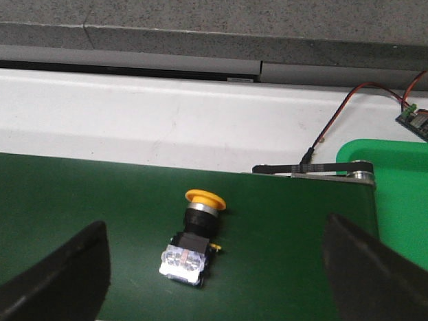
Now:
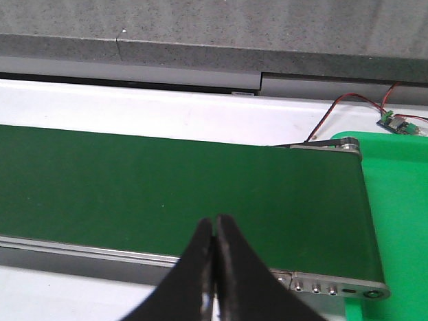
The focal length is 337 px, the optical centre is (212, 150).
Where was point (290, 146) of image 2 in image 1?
[292, 174]
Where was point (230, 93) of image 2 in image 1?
[225, 80]
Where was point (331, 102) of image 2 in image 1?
[345, 91]
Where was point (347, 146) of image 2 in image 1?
[359, 173]
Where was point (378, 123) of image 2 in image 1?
[397, 119]
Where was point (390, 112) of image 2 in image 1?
[413, 106]
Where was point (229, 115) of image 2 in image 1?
[224, 112]
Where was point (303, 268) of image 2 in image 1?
out of view
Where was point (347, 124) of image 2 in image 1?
[361, 120]
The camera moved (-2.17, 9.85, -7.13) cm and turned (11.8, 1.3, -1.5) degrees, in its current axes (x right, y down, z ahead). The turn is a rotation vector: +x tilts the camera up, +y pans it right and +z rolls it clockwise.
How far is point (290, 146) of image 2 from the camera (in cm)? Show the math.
Match in image 1: (292, 174)
Lens distortion: small
With the camera's turn undone = (292, 174) rotated by (-11.8, -1.3, 1.5) degrees = (285, 248)
Parallax in y = 248 − 146 = 102 px
Pixels from centre = 248 − 150 = 98 px
Depth = (focal length × move down − pixels from centre × move ahead) / parallax = (337 × 9.85 − 98 × (-7.13)) / 102 = (3319.45 − (-698.74)) / 102 = 4018.19 / 102 = 39.4 cm
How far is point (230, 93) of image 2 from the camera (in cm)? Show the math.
Match in image 1: (225, 80)
Lens distortion: small
With the camera's turn undone = (225, 80) rotated by (-11.8, -1.3, 1.5) degrees = (218, 151)
Parallax in y = 151 − 93 = 58 px
Pixels from centre = 151 − 150 = 1 px
Depth = (focal length × move down − pixels from centre × move ahead) / parallax = (337 × 9.85 − 1 × (-7.13)) / 58 = (3319.45 − (-7.13)) / 58 = 3326.58 / 58 = 57.4 cm
